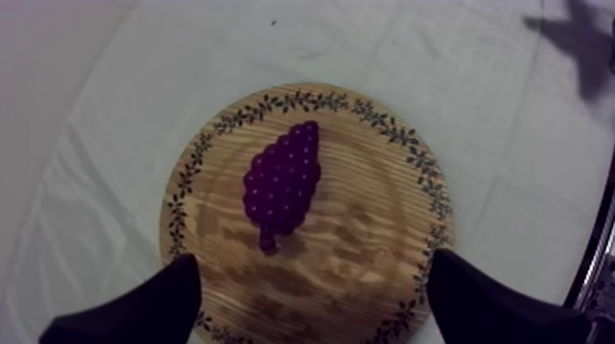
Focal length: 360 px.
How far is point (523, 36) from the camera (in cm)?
35.0
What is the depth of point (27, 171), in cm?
43.3
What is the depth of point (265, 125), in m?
0.404
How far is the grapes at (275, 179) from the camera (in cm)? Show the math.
Real size ~ 7.7 cm
Edges: (250, 167), (311, 198)
Size in pixels = sqrt((311 - 250)**2 + (198 - 167)**2) = 68 px
Depth = focal length * real size / size in pixels = 360 * 7.7 / 68 = 40.8 cm
